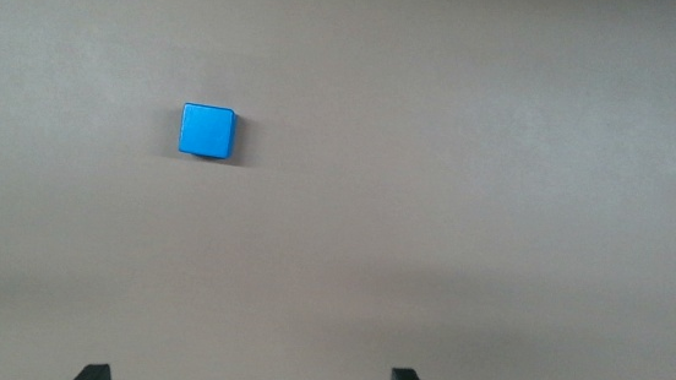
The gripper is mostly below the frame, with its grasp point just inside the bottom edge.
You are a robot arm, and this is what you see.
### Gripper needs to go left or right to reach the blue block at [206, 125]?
left

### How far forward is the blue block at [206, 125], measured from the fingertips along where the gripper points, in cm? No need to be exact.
33 cm

